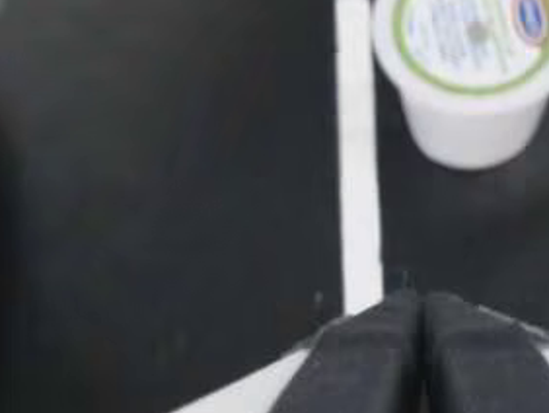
Q1. Work out how far the surface at (522, 150) is from the camera's viewpoint. In cm, please. Answer in a sentence.
A1. Its depth is about 32.5 cm.

Q2. Find the capsule. Give the pixel, then the depth in cm.
A2. (477, 37), 29.3 cm

Q3. Camera-to-surface at (213, 209) range? In cm, please. Tell me briefly.
A3. 32.9 cm.

